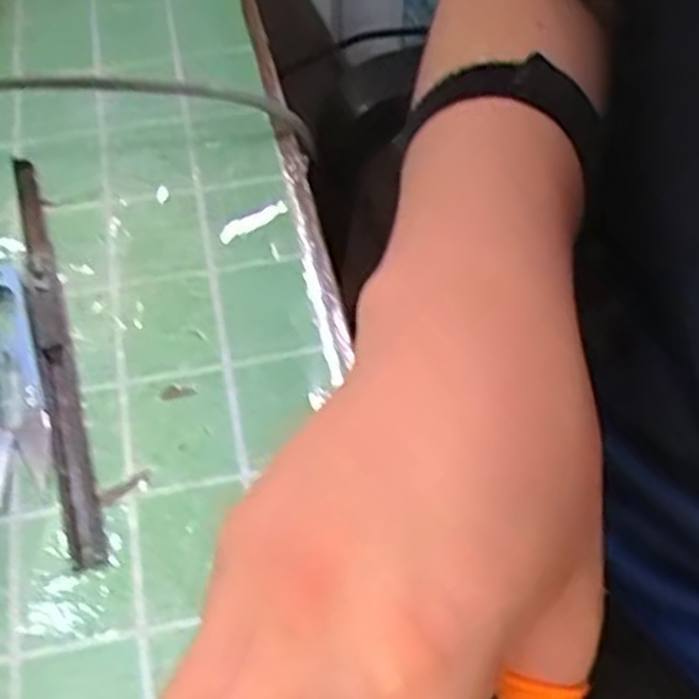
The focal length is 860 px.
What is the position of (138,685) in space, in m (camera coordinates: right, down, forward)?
(-0.063, 0.100, 0.249)

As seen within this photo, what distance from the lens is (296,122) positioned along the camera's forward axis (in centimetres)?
40.3

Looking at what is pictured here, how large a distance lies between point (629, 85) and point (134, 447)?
20.1cm

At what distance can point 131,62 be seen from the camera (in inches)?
17.10

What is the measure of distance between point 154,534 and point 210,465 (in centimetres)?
3.1

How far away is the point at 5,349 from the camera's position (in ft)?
1.05

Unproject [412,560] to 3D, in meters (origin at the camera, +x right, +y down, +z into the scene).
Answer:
(0.013, 0.044, 0.176)

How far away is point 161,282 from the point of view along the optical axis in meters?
0.35

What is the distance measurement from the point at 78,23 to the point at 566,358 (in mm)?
369

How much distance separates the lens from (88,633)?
25.7cm

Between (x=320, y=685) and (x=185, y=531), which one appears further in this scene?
(x=185, y=531)

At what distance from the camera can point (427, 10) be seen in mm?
659

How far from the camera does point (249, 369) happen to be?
1.039 ft

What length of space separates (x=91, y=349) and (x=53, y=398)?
2.4 centimetres

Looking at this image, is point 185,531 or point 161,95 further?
point 161,95

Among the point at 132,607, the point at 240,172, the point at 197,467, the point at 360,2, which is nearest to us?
the point at 132,607

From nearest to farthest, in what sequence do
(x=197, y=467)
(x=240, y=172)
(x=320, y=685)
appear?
1. (x=320, y=685)
2. (x=197, y=467)
3. (x=240, y=172)

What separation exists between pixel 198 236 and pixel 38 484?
123 mm

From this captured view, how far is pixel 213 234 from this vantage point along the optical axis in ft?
1.16

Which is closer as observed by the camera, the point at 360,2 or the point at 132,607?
the point at 132,607

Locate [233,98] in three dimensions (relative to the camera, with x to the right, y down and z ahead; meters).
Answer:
(-0.054, -0.115, 0.408)

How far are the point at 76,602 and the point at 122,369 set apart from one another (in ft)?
0.29

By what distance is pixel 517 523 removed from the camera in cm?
18.2
